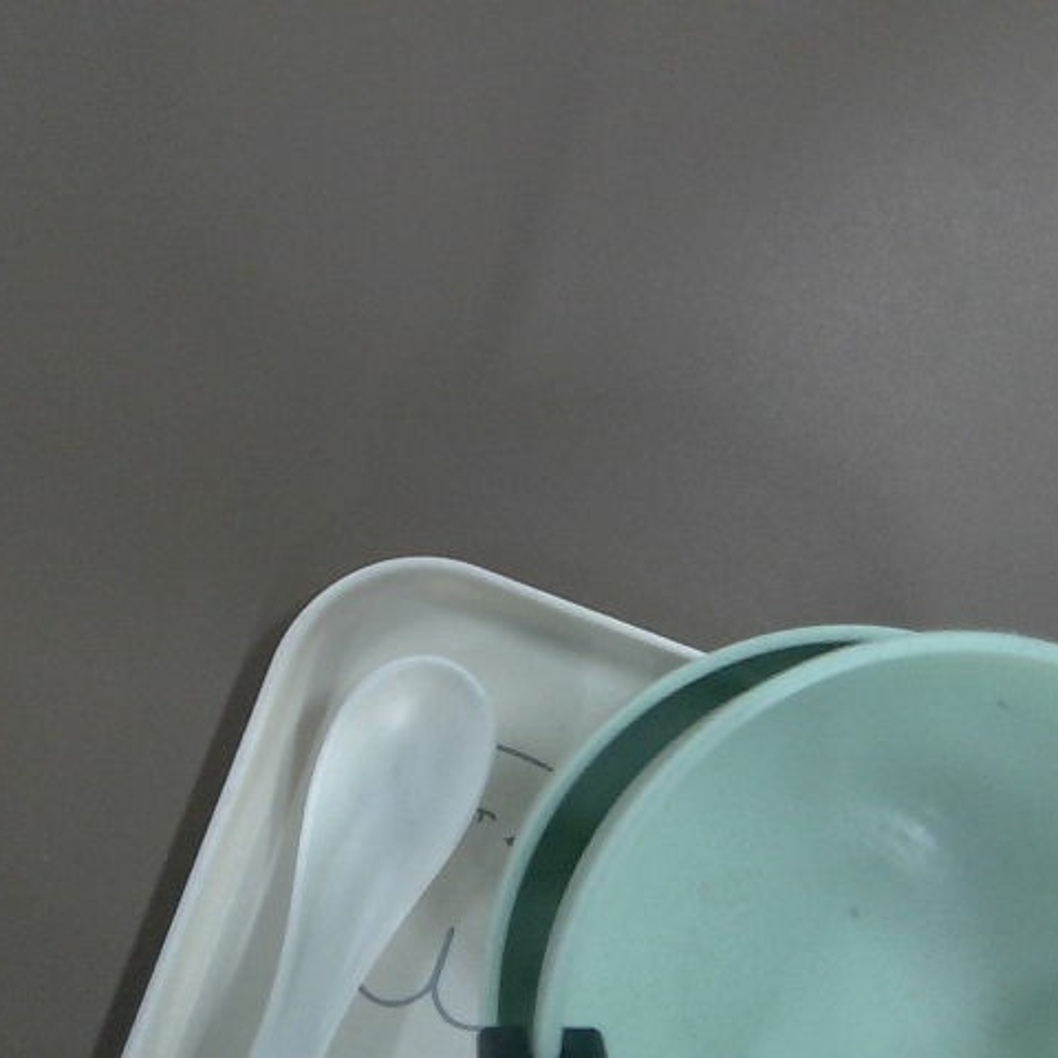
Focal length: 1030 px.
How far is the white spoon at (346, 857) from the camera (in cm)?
22.1
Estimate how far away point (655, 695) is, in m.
0.200
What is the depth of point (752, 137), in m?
0.256
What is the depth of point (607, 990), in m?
0.184
